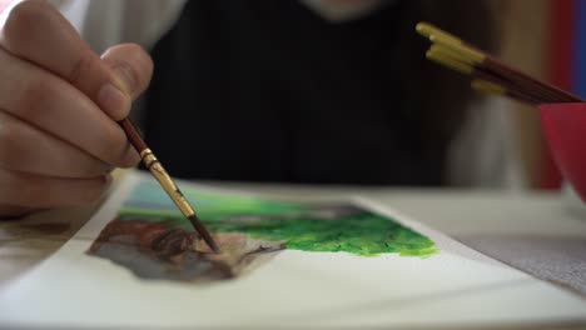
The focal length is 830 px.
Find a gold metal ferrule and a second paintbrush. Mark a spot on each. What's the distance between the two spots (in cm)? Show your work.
Gold metal ferrule: at (165, 181), depth: about 32.9 cm
Second paintbrush: at (167, 183), depth: about 32.9 cm
Difference in the image plane: about 0.1 cm
Depth difference = 32.9 - 32.9 = 0.0 cm
Straight-line distance = sqrt(difference in the image plane^2 + depth difference^2) = sqrt(0.1^2 + 0.0^2) = 0.1 cm
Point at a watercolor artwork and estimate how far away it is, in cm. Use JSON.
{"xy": [241, 234], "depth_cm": 35.3}
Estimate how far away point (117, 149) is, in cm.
33.7
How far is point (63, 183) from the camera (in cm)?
35.1
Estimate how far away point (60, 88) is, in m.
0.328
